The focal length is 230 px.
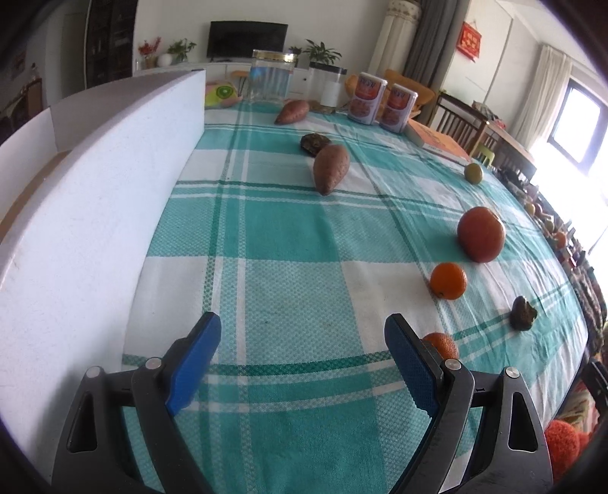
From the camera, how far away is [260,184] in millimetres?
231

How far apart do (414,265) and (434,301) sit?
0.040m

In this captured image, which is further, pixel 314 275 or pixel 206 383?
pixel 314 275

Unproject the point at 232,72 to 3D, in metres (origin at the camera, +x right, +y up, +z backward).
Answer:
(-0.745, 1.945, -1.918)

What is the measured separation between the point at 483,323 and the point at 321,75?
0.514 m

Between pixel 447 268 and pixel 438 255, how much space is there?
0.054 m

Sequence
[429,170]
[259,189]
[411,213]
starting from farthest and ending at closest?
[429,170] > [411,213] > [259,189]

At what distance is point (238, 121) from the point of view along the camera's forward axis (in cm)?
34.4

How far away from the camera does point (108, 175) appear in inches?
3.39

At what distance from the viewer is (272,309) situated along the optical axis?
0.485 feet

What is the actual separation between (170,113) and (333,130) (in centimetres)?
30.4

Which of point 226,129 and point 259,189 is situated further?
point 226,129

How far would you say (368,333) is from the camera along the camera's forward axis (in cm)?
14.8

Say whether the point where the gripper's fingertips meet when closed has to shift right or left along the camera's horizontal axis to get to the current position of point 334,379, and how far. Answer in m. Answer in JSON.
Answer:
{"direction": "right", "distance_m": 0.020}

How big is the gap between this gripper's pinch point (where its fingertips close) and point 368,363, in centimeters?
5.7

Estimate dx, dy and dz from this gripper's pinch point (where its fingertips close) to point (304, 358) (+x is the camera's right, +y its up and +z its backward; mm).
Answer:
(2, -29, 0)

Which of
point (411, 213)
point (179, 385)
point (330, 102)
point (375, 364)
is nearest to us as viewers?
point (179, 385)

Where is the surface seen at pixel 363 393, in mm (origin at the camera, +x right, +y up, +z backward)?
(38, -86, -120)

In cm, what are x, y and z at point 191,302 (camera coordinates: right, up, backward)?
(-7.0, -3.3, -13.7)

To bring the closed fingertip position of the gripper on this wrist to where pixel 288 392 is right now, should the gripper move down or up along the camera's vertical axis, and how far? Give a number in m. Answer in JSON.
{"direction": "down", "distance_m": 0.045}

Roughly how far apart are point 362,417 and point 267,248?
13.7cm

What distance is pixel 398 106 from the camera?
43.6cm

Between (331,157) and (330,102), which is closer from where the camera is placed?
(331,157)

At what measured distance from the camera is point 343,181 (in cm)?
26.7

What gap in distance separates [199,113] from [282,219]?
0.654 ft

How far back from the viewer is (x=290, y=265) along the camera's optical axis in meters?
0.174

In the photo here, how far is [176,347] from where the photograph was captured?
0.256 feet
